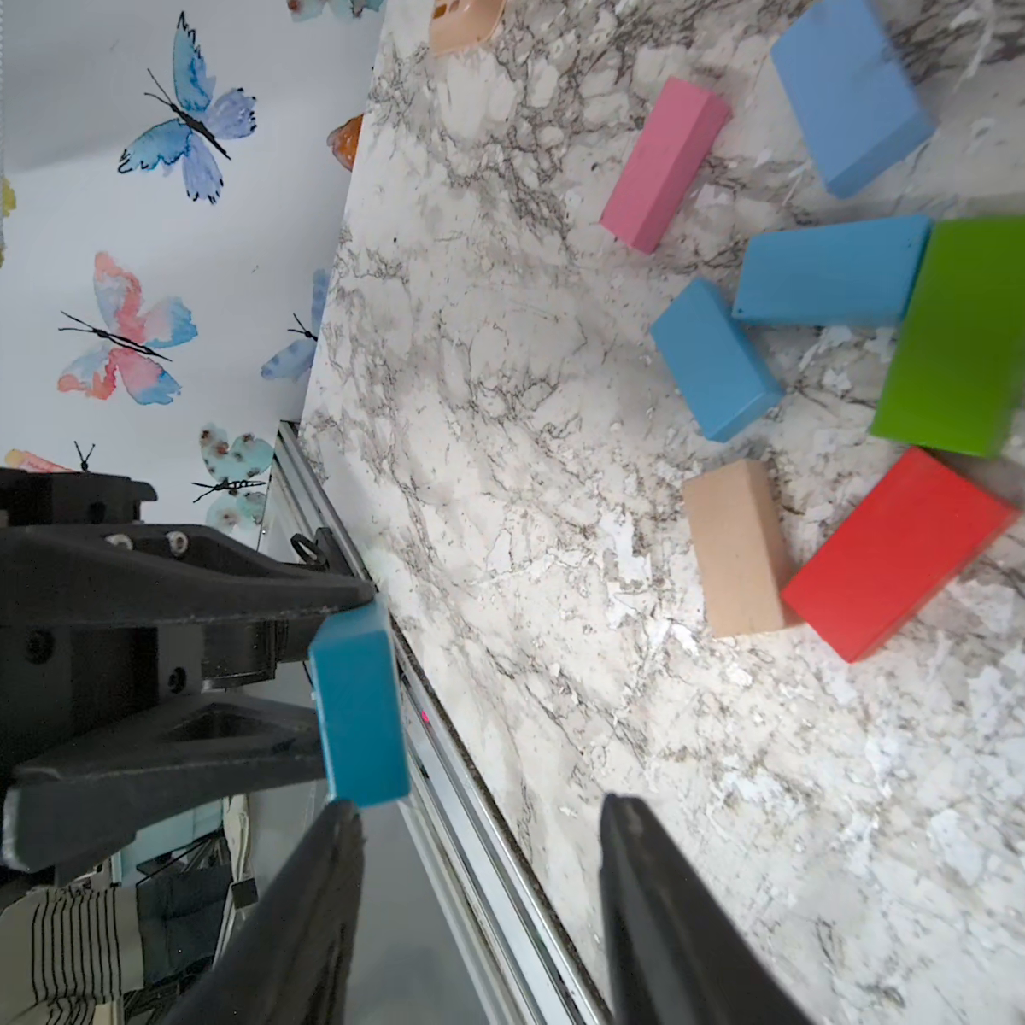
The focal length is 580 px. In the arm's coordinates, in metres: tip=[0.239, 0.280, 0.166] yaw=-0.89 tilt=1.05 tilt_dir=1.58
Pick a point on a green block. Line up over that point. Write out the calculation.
Green block: at (975, 333)
Spot straight below the gripper: (870, 709)
Gap right in the picture ≈ 0.038 m
Gap up in the picture ≈ 0.104 m
Picture right, in the arm's axes = (cos(yaw), sin(yaw)) = (cos(-0.89), sin(-0.89)) = (0.629, -0.777)
Picture up, in the arm's axes = (-sin(yaw), cos(yaw)) = (0.777, 0.629)
Move = gap right × picture right + gap up × picture up = 0.038 × (0.629, -0.777) + 0.104 × (0.777, 0.629) = (0.105, 0.036) m
Target = tip + move = (0.239, 0.280) + (0.105, 0.036) = (0.344, 0.316) m
Length of the move = √(0.105² + 0.036²) = 0.111 m
Lined up already (within 0.02 m)? 0.111 ≥ 0.02, so no
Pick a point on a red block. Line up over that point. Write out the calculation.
Red block: at (900, 553)
Spot straight below the gripper: (870, 709)
Gap right in the picture ≈ 0.016 m
Gap up in the picture ≈ 0.047 m
Picture right, in the arm's axes = (cos(yaw), sin(yaw)) = (cos(-0.89), sin(-0.89)) = (0.629, -0.777)
Picture up, in the arm's axes = (-sin(yaw), cos(yaw)) = (0.777, 0.629)
Move = gap right × picture right + gap up × picture up = 0.016 × (0.629, -0.777) + 0.047 × (0.777, 0.629) = (0.047, 0.017) m
Target = tip + move = (0.239, 0.280) + (0.047, 0.017) = (0.286, 0.297) m
Length of the move = √(0.047² + 0.017²) = 0.050 m
Lined up already (within 0.02 m)? 0.050 ≥ 0.02, so no
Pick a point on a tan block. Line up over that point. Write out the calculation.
Tan block: at (740, 546)
Spot straight below the gripper: (870, 709)
Gap right in the picture ≈ -0.034 m
Gap up in the picture ≈ 0.052 m
Picture right, in the arm's axes = (cos(yaw), sin(yaw)) = (cos(-0.89), sin(-0.89)) = (0.629, -0.777)
Picture up, in the arm's axes = (-sin(yaw), cos(yaw)) = (0.777, 0.629)
Move = gap right × picture right + gap up × picture up = -0.034 × (0.629, -0.777) + 0.052 × (0.777, 0.629) = (0.019, 0.059) m
Target = tip + move = (0.239, 0.280) + (0.019, 0.059) = (0.258, 0.339) m
Length of the move = √(0.019² + 0.059²) = 0.062 m
Lined up already (within 0.02 m)? 0.062 ≥ 0.02, so no
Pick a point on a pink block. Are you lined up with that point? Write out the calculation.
Pink block: at (662, 166)
Spot straight below the gripper: (870, 709)
Gap right in the picture ≈ -0.060 m
Gap up in the picture ≈ 0.206 m
Picture right, in the arm's axes = (cos(yaw), sin(yaw)) = (cos(-0.89), sin(-0.89)) = (0.629, -0.777)
Picture up, in the arm's axes = (-sin(yaw), cos(yaw)) = (0.777, 0.629)
Move = gap right × picture right + gap up × picture up = -0.060 × (0.629, -0.777) + 0.206 × (0.777, 0.629) = (0.122, 0.176) m
Target = tip + move = (0.239, 0.280) + (0.122, 0.176) = (0.361, 0.456) m
Length of the move = √(0.122² + 0.176²) = 0.214 m
Lined up (within 0.02 m)? 0.214 ≥ 0.02, so no
